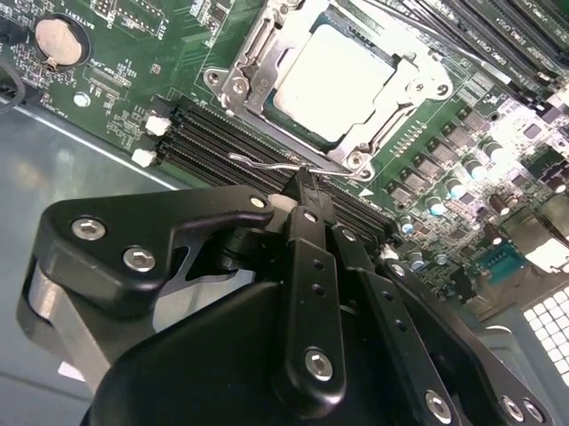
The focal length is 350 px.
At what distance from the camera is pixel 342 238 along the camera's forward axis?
12.0 centimetres

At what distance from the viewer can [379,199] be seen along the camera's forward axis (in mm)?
204

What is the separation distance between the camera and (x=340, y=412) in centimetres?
6.3

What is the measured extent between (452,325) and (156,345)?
0.080 meters

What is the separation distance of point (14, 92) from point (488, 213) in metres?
0.260

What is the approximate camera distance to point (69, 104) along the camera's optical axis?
179mm

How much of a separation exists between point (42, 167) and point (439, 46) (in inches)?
8.01

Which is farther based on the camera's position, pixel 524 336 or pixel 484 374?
pixel 524 336

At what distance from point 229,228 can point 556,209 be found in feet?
0.617

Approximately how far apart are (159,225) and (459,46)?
0.150 m

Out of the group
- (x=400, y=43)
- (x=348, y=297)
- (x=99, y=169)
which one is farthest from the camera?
(x=99, y=169)

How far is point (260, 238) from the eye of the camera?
10.9 centimetres

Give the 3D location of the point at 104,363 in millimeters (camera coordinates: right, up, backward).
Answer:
(-31, -26, -61)

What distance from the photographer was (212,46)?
0.160 metres

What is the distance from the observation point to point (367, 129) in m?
0.174

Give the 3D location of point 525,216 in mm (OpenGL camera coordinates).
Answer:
(139, -3, -200)

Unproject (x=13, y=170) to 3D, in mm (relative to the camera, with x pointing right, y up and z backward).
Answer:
(-143, 22, -185)

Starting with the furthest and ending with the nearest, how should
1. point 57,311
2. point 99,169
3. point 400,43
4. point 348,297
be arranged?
1. point 99,169
2. point 400,43
3. point 348,297
4. point 57,311

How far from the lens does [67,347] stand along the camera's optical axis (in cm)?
6.9

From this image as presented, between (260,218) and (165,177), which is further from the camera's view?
(165,177)

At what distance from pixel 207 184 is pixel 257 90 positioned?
0.064 m

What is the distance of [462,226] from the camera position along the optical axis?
21.3cm

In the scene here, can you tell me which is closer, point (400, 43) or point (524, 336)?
point (400, 43)
